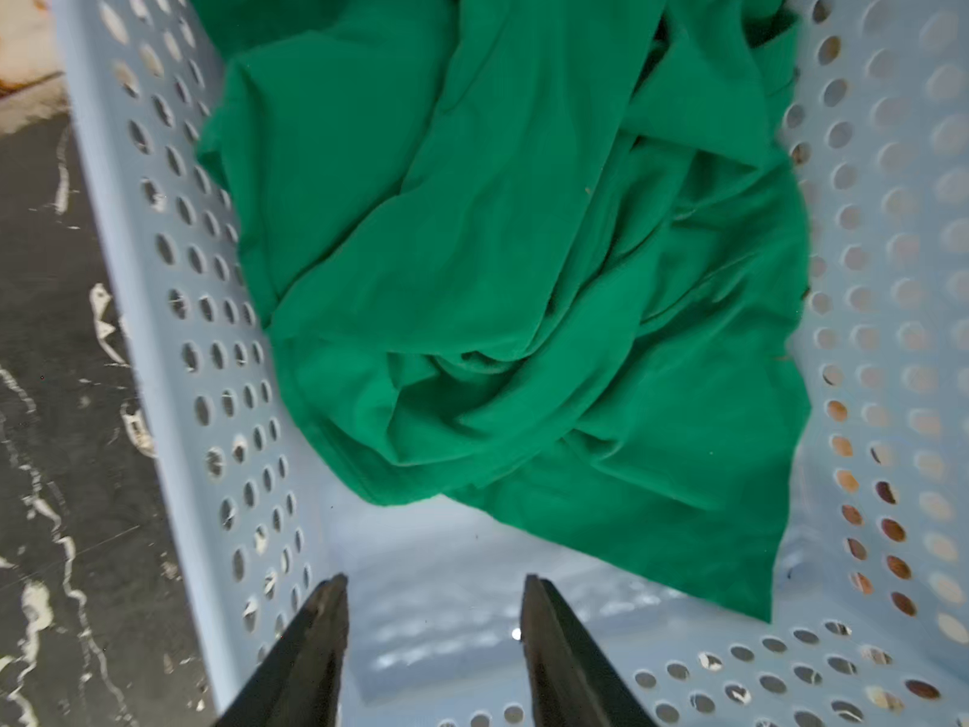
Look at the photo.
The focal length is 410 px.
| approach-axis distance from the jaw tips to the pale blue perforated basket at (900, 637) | 4.4 cm |
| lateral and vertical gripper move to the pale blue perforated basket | Right: 19.3 cm; down: 8.1 cm |
